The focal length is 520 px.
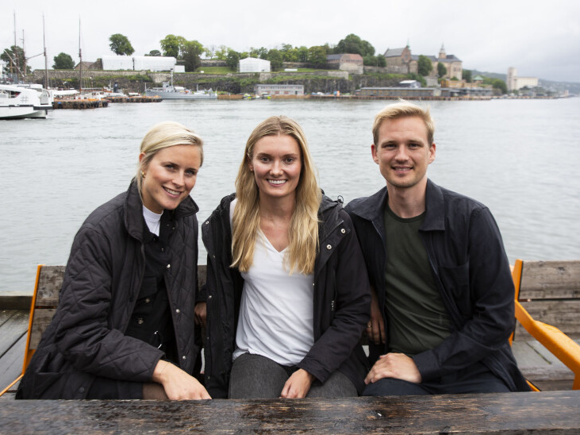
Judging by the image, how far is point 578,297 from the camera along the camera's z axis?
2537mm

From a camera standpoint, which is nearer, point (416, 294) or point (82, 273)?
point (82, 273)

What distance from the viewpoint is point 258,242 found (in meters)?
2.09

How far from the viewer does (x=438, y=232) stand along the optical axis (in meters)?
2.00

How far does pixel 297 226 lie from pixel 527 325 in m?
1.05

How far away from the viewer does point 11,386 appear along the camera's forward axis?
221 cm

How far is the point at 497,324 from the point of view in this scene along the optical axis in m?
1.93

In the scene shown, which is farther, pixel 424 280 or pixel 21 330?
pixel 21 330

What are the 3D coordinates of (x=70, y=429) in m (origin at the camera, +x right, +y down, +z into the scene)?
(-0.52, 0.50, 1.24)

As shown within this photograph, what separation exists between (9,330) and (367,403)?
2.58 m

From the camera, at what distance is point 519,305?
230cm

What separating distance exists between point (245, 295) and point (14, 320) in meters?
1.91

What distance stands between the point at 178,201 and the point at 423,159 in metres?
0.96

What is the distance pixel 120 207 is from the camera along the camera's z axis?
1.88 meters

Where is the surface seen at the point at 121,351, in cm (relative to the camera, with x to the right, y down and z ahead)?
(-56, 45, 175)

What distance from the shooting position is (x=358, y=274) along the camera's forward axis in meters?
2.05

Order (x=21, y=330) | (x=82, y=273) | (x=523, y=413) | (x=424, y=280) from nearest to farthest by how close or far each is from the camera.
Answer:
(x=523, y=413) → (x=82, y=273) → (x=424, y=280) → (x=21, y=330)

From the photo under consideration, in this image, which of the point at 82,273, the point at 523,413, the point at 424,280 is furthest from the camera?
the point at 424,280

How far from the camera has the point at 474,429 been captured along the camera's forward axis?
126cm

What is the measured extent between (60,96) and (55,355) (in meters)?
69.5

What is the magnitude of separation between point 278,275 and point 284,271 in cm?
3

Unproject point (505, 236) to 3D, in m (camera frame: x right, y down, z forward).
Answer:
(4.69, 0.41, 11.40)

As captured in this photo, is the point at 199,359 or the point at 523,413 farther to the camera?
the point at 199,359
